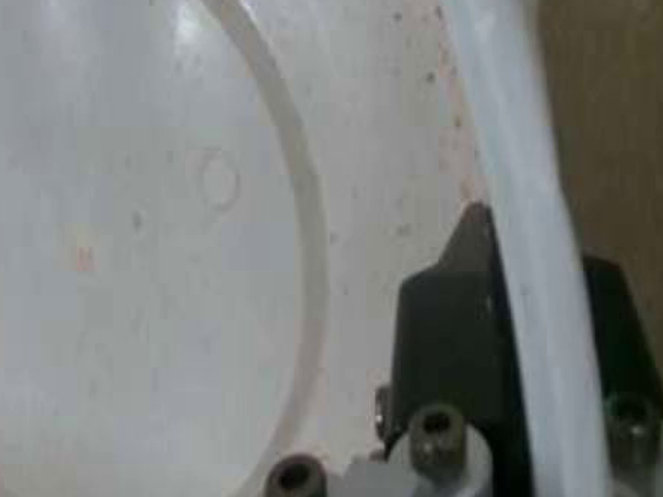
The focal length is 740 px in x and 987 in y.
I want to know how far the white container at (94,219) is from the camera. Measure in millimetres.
Depth: 203 millimetres.
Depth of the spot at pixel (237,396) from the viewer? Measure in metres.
It's about 0.199 metres away.
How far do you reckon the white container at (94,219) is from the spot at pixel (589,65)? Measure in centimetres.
Best guess: 54.2 centimetres.
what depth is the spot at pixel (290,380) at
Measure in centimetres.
19.3 centimetres from the camera.
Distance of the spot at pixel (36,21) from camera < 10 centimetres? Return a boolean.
False
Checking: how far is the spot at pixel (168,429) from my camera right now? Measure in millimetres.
Maybe 208 millimetres.
